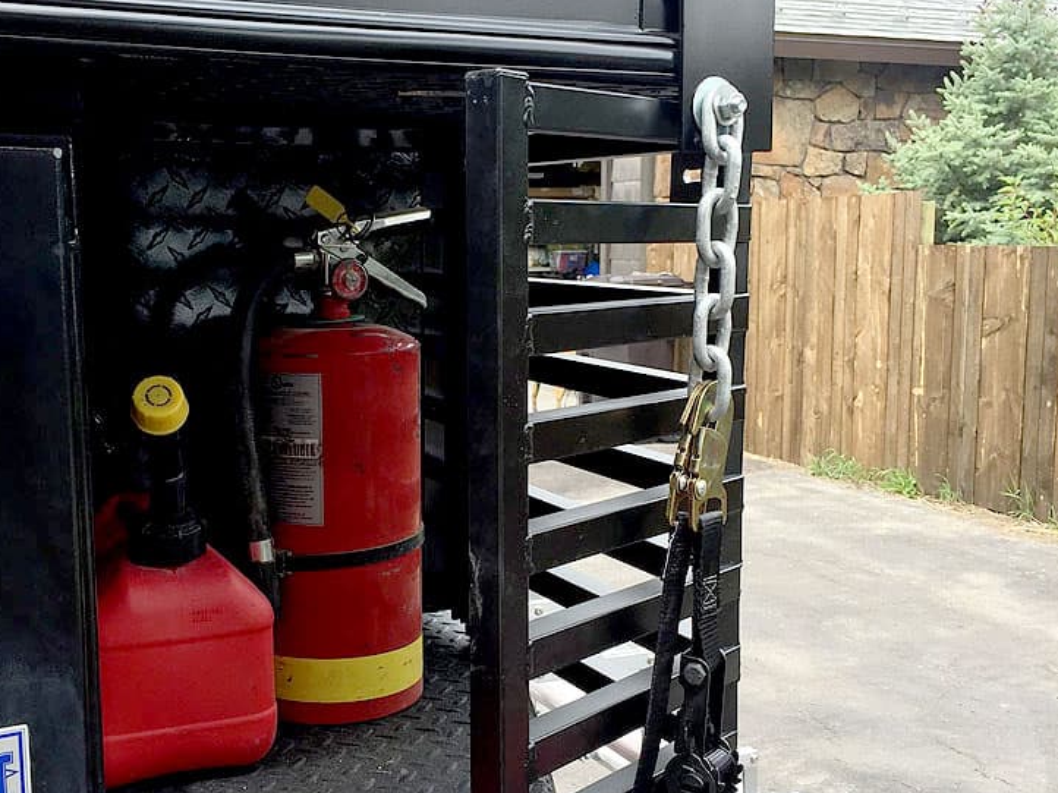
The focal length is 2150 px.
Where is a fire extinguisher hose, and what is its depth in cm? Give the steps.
Position in the image: (248, 440)
Edges: (248, 282), (277, 613)
Size in pixels = √((277 − 248)² + (613 − 282)²) = 332 px
Actual size ≈ 35.8 cm
Distance from the camera = focal length × actual size / size in pixels = 2150 × 35.8 / 332 = 231.8 cm
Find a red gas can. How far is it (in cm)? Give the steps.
Position in the image: (176, 626)
Edges: (150, 377), (194, 770)
Size in pixels = √((194 − 150)² + (770 − 377)²) = 395 px
Actual size ≈ 40.3 cm
Distance from the camera = focal length × actual size / size in pixels = 2150 × 40.3 / 395 = 219.4 cm
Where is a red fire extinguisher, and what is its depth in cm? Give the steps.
Position in the image: (346, 494)
Edges: (337, 204), (346, 718)
Size in pixels = √((346 − 337)² + (718 − 204)²) = 514 px
Actual size ≈ 56.5 cm
Distance from the camera = focal length × actual size / size in pixels = 2150 × 56.5 / 514 = 236.3 cm
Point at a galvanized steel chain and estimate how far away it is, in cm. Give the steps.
Position in the image: (711, 246)
Edges: (711, 419), (720, 79)
Size in pixels = √((720 − 711)² + (419 − 79)²) = 340 px
Actual size ≈ 30.4 cm
Distance from the camera = focal length × actual size / size in pixels = 2150 × 30.4 / 340 = 192.2 cm
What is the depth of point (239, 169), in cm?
254.7
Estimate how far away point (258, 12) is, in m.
1.82
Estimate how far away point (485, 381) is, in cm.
180.9
